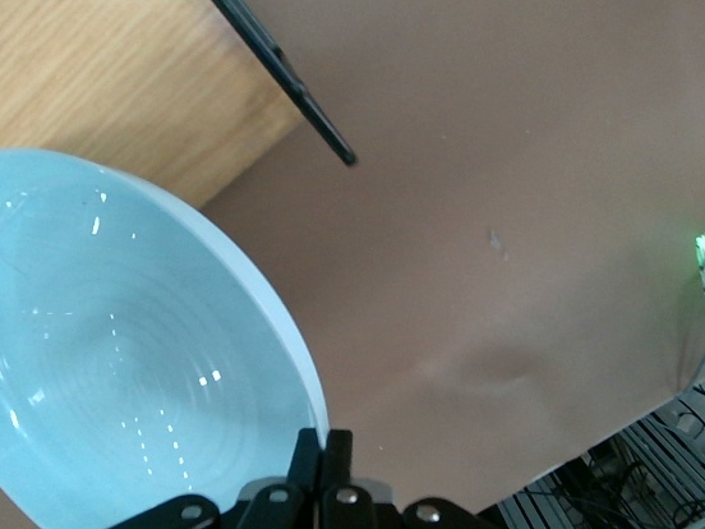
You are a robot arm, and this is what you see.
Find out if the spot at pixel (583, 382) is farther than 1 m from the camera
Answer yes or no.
No
